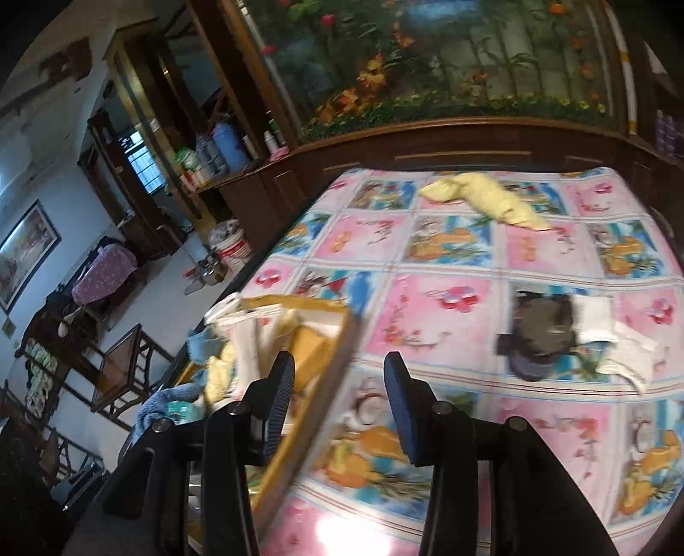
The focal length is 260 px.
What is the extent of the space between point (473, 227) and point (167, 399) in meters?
0.47

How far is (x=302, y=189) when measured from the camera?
4.943ft

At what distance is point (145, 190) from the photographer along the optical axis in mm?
2677

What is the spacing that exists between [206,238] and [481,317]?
2.37 m

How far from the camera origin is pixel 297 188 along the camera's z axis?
1.49m

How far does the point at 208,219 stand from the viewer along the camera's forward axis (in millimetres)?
1970

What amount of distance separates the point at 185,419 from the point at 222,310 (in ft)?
0.44

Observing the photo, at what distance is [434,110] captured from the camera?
3.111 ft

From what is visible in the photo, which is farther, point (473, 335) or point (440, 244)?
point (440, 244)

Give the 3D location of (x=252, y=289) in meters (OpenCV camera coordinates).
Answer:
(-0.141, 0.000, 0.418)

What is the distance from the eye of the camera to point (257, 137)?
1.34 m

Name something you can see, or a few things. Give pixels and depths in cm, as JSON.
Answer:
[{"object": "cloth", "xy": [487, 201], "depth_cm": 33.7}, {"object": "box", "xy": [338, 355], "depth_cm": 25.1}]

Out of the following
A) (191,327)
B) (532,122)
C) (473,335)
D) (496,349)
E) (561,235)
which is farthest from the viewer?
(191,327)

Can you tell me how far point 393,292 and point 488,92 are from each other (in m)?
1.15

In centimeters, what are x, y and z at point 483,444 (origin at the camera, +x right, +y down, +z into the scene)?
(4.5, 4.8, 6.3)

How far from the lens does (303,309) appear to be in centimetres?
31.1

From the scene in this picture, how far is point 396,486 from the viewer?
0.17m

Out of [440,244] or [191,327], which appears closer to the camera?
[440,244]
